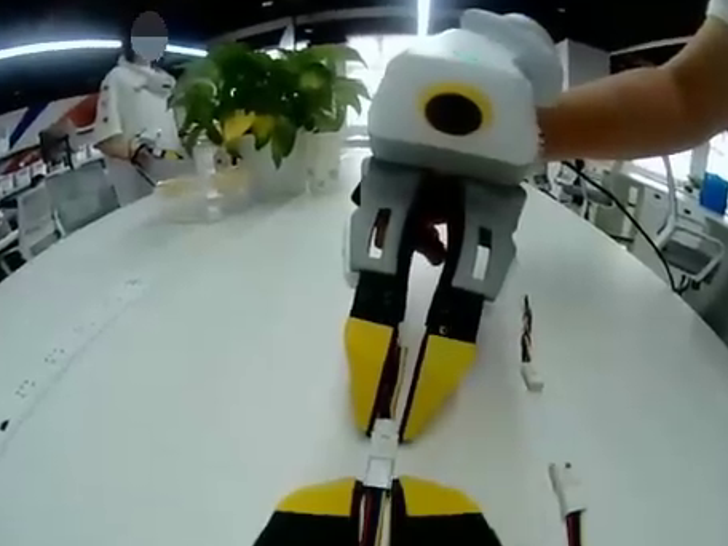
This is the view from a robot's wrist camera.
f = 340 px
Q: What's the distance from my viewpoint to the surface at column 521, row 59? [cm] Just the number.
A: 11.5
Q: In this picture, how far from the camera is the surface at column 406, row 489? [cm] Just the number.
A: 9.2
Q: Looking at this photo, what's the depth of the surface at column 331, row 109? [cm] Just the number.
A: 55.7
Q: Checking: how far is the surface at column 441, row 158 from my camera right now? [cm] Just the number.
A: 14.8
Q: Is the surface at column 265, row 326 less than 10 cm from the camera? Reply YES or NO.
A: NO
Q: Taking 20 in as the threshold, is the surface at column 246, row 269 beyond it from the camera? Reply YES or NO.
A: NO
